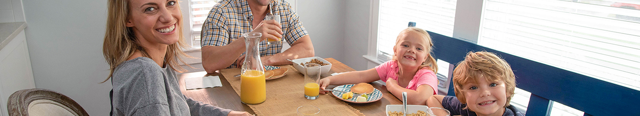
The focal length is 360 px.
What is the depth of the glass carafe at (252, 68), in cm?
122.8
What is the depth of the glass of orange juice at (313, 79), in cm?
131.2
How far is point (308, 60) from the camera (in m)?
1.677
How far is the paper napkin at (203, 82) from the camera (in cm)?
153.8
